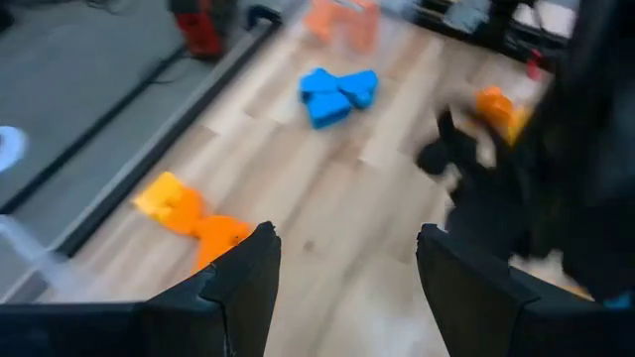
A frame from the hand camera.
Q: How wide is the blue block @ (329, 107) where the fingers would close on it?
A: 0.068 meters
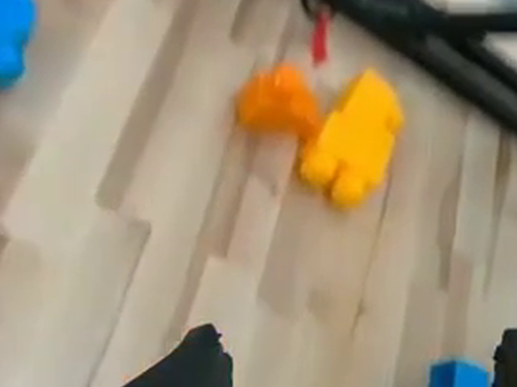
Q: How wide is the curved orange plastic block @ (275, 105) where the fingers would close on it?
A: 0.063 meters
